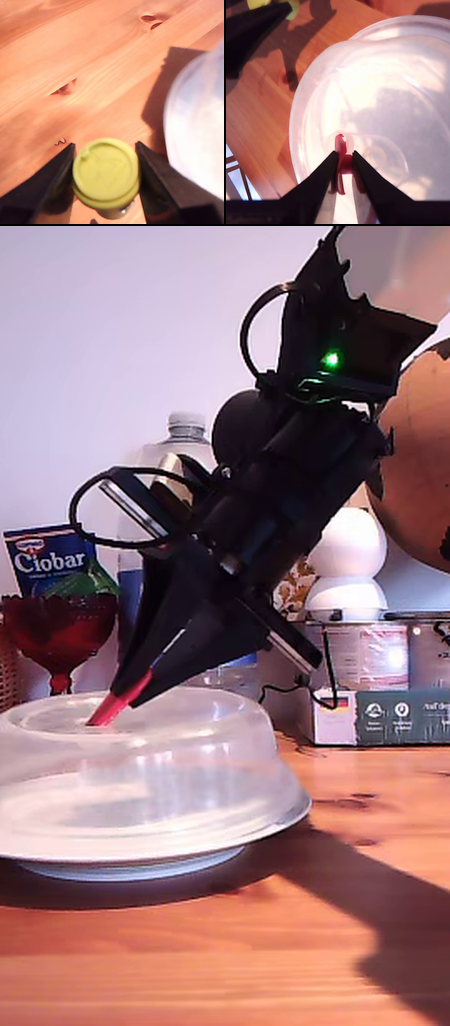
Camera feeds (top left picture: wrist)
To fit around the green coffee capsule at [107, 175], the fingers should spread 28 mm.
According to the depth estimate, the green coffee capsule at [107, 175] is 108 mm from the camera.
